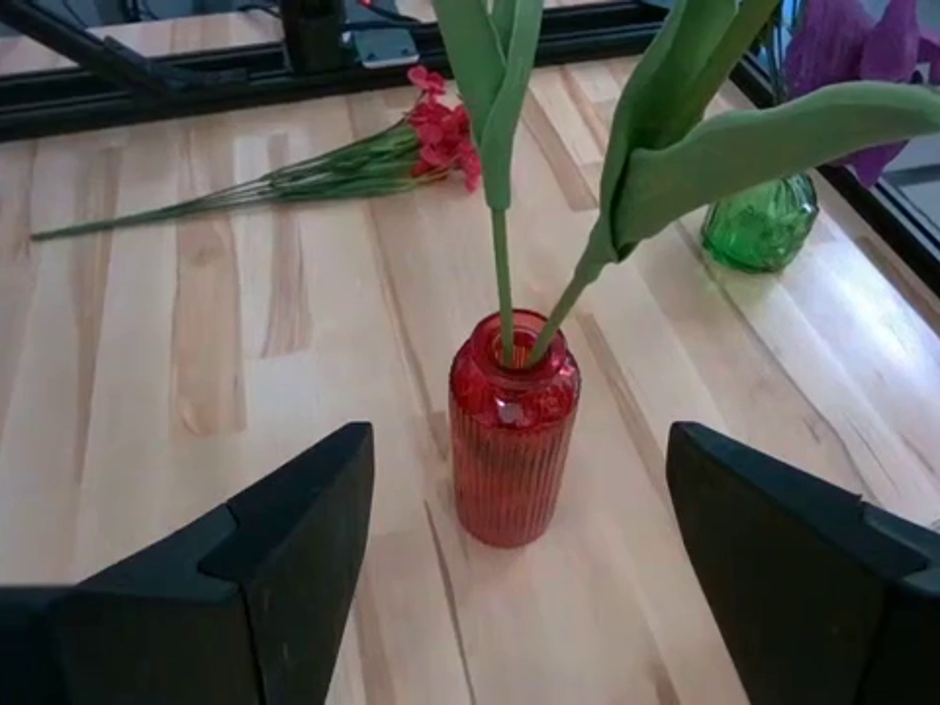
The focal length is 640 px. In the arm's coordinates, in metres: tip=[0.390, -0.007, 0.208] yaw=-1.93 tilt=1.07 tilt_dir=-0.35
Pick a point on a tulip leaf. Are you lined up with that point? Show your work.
Tulip leaf: pixel (747, 147)
Going straight down, the gripper lands: below the picture
Error right in the picture ≈ 0.034 m
Error up in the picture ≈ 0.034 m
Picture right, in the arm's axes = (cos(yaw), sin(yaw)) = (cos(-1.93), sin(-1.93)) = (-0.352, -0.936)
Picture up, in the arm's axes = (-sin(yaw), cos(yaw)) = (0.936, -0.352)
Move = error right × picture right + error up × picture up = 0.034 × (-0.352, -0.936) + 0.034 × (0.936, -0.352) = (0.020, -0.044) m
Target = tip + move = (0.390, -0.007) + (0.020, -0.044) = (0.410, -0.051) m
Distance to move = √(0.020² + (-0.044)²) = 0.048 m
Lined up (within 0.02 m)? 0.048 ≥ 0.02, so no
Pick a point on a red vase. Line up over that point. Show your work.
Red vase: pixel (512, 400)
Going straight down, the gripper lands: below the picture
Error right in the picture ≈ 0.000 m
Error up in the picture ≈ 0.081 m
Picture right, in the arm's axes = (cos(yaw), sin(yaw)) = (cos(-1.93), sin(-1.93)) = (-0.352, -0.936)
Picture up, in the arm's axes = (-sin(yaw), cos(yaw)) = (0.936, -0.352)
Move = error right × picture right + error up × picture up = 0.000 × (-0.352, -0.936) + 0.081 × (0.936, -0.352) = (0.076, -0.029) m
Target = tip + move = (0.390, -0.007) + (0.076, -0.029) = (0.466, -0.036) m
Distance to move = √(0.076² + (-0.029)²) = 0.081 m
Lined up already (within 0.02 m)? 0.081 ≥ 0.02, so no
